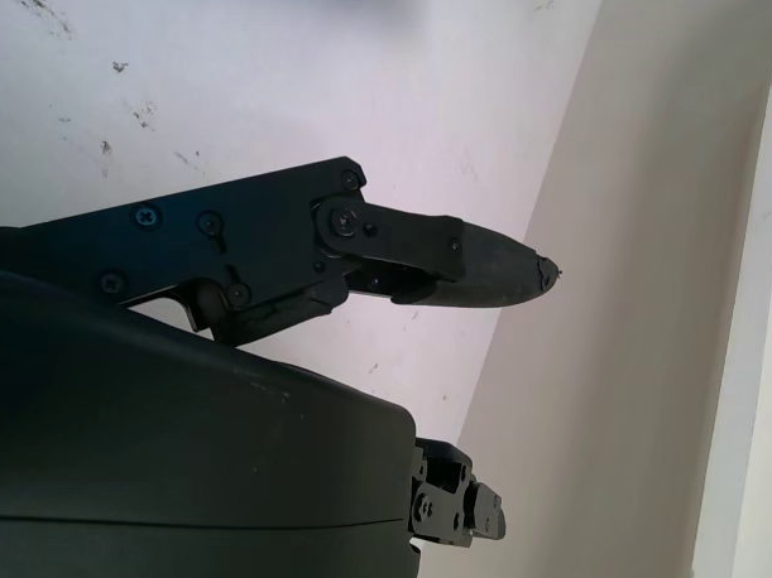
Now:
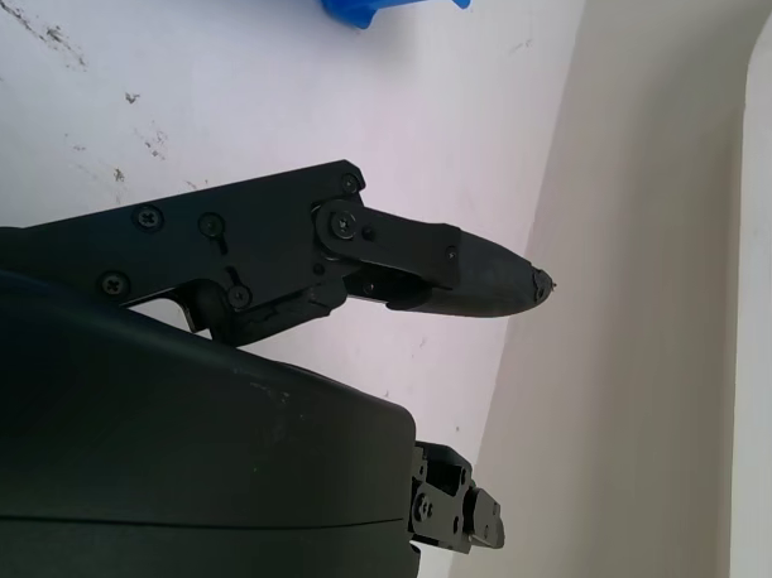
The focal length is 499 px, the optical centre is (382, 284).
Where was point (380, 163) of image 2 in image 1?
[380, 134]
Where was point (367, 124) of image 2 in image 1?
[368, 94]
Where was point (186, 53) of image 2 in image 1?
[178, 19]
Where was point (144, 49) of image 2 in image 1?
[134, 16]
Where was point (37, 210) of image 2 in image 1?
[21, 183]
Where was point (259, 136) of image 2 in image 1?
[253, 107]
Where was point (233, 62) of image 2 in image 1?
[228, 29]
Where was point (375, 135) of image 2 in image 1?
[376, 105]
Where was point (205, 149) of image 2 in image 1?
[196, 121]
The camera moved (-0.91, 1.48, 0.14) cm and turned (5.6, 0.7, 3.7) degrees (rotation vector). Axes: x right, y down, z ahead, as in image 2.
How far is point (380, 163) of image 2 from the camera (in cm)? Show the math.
In image 1: (380, 134)
Lens distortion: small
Without the rotation = (380, 134) rotated by (-5.6, -0.7, -3.7) degrees = (366, 186)
Parallax in y = 186 - 163 = 23 px
Pixels from centre = 186 - 284 = -98 px
Depth = (focal length * move down - pixels from centre * move ahead) / parallax = (499 * 1.48 - (-98) * 0.14) / 23 = (738.52 - (-13.72)) / 23 = 752.24 / 23 = 32.7 cm
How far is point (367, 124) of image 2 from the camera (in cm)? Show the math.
In image 1: (368, 94)
Lens distortion: small
Without the rotation = (368, 94) rotated by (-5.6, -0.7, -3.7) degrees = (352, 149)
Parallax in y = 149 - 124 = 25 px
Pixels from centre = 149 - 284 = -135 px
Depth = (focal length * move down - pixels from centre * move ahead) / parallax = (499 * 1.48 - (-135) * 0.14) / 25 = (738.52 - (-18.9)) / 25 = 757.42 / 25 = 30.3 cm
